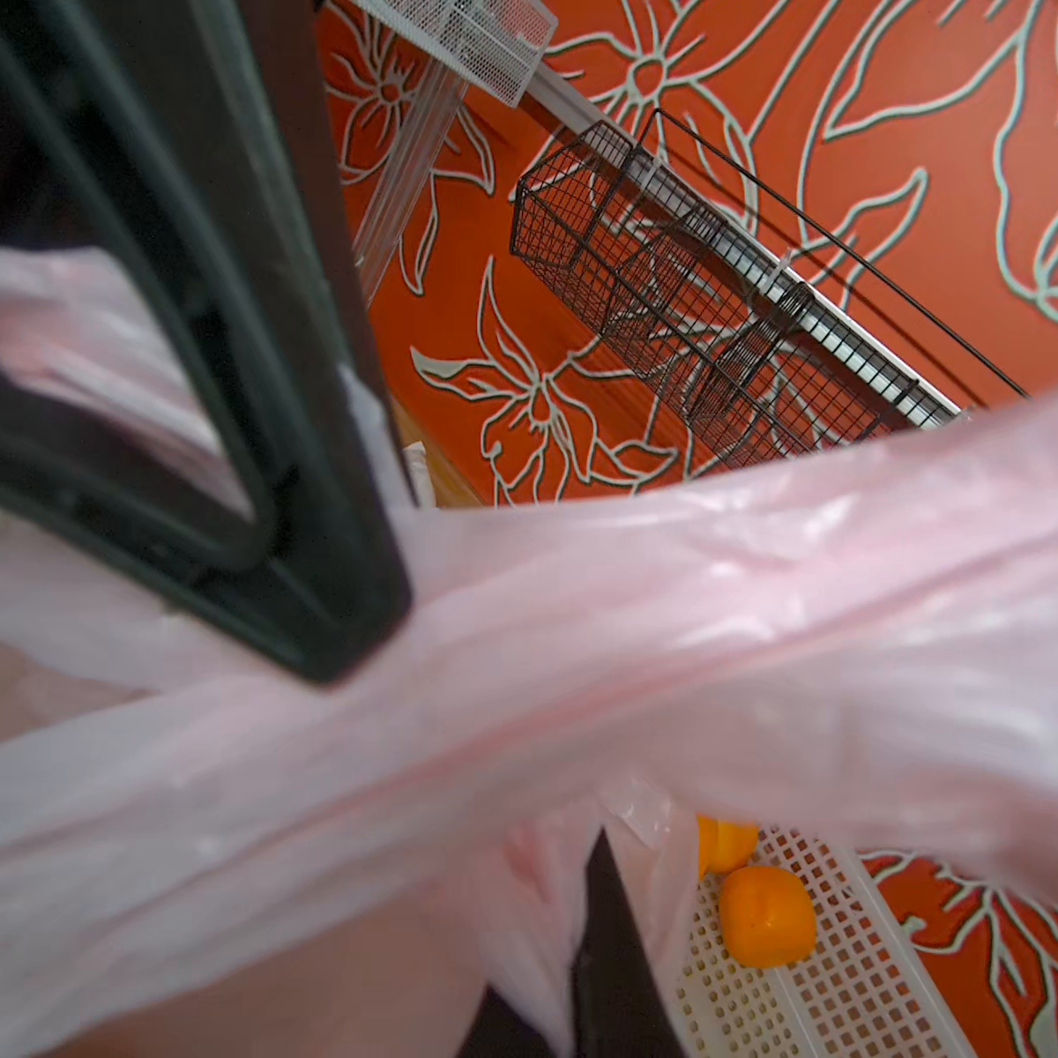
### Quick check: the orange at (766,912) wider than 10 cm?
No

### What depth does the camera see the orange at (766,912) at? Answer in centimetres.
45.0 cm

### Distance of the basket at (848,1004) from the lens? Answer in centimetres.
46.5 cm

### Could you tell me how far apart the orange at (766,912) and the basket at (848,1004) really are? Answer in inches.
4.1 in

